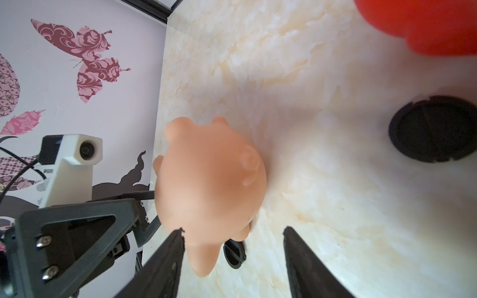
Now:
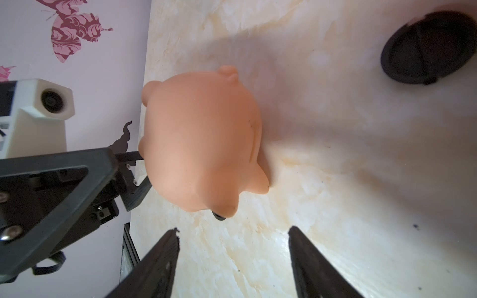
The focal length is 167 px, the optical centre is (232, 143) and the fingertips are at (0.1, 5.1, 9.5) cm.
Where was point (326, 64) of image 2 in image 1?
[333, 125]
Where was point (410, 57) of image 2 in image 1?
[418, 133]
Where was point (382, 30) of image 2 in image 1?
[387, 101]
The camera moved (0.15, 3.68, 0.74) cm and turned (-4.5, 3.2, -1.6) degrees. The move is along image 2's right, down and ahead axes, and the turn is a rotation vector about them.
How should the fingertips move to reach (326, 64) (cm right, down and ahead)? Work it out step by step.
Same point in image 1: (333, 125)
Lens distortion: small
Corrected for the turn = (333, 125) rotated by (4.5, -3.2, 1.6) degrees = (322, 115)
Shift in y = 115 - 64 = 51 px
Pixels from centre = 115 - 143 = -28 px
Depth = (focal length * move down - pixels from centre * move ahead) / shift = (167 * 3.68 - (-28) * 0.74) / 51 = (614.56 - (-20.72)) / 51 = 635.28 / 51 = 12.5 cm
Right of the camera ~ 7.1 cm
Down from the camera ~ -5.5 cm
Offset = (right, down, depth) - fingertips = (7.1, -5.5, 12.5) - (0.1, 5.1, 9.5) = (7.0, -10.6, 3.0) cm
Would closing now pinch that exact spot? no
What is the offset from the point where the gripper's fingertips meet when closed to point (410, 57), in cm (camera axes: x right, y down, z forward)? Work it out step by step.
Same point in image 1: (418, 133)
Lens distortion: small
Corrected for the turn = (418, 133) rotated by (4.5, -3.2, 1.6) degrees = (400, 126)
Shift in y = 126 - 57 = 69 px
Pixels from centre = 126 - 143 = -17 px
Depth = (focal length * move down - pixels from centre * move ahead) / shift = (167 * 3.68 - (-17) * 0.74) / 69 = (614.56 - (-12.58)) / 69 = 627.14 / 69 = 9.1 cm
Right of the camera ~ 9.7 cm
Down from the camera ~ -4.4 cm
Offset = (right, down, depth) - fingertips = (9.7, -4.4, 9.1) - (0.1, 5.1, 9.5) = (9.6, -9.5, -0.4) cm
Would closing now pinch that exact spot? no
